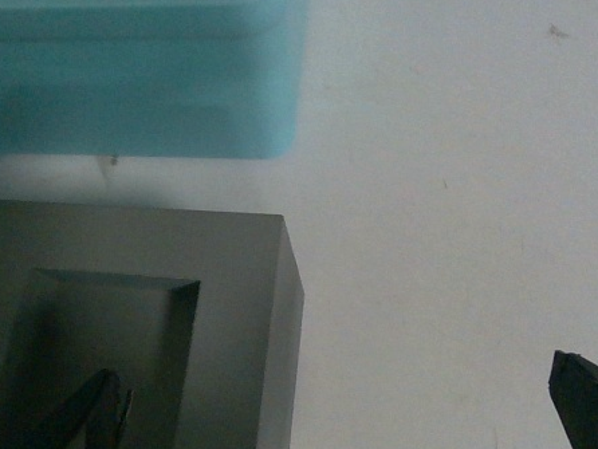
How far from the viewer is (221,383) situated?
0.432 feet

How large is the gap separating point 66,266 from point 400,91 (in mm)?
174

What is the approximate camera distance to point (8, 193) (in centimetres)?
25.3

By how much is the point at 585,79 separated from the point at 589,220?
0.070 m

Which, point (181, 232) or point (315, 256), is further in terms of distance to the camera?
point (315, 256)

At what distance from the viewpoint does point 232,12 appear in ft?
0.505

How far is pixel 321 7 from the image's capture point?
0.922 feet

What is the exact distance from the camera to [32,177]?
0.840 feet

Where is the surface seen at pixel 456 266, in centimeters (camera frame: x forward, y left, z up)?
(22.4, -6.5, -1.7)

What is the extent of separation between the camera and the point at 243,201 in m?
0.243

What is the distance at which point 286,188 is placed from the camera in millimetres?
243

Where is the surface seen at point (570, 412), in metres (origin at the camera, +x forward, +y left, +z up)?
(0.097, -0.049, -0.034)

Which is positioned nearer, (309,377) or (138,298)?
(138,298)

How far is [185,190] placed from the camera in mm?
247

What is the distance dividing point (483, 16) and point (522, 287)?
137 millimetres

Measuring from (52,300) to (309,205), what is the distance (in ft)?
0.387

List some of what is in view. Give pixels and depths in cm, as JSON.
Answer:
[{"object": "square-recess cube", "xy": [243, 315], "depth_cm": 13.9}]

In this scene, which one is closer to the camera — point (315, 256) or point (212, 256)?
point (212, 256)
